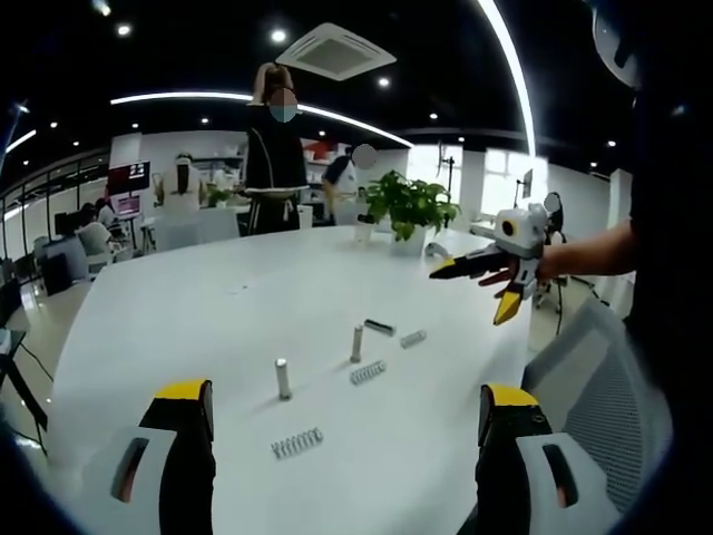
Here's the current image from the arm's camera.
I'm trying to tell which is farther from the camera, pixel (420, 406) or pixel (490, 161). Pixel (490, 161).
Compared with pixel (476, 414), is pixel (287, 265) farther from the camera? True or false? True.
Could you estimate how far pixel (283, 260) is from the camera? 30.3 inches.
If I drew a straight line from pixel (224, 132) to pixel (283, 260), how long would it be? 198.7 inches.
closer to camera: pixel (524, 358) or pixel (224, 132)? Pixel (524, 358).
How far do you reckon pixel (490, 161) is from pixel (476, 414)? 216.8 inches.
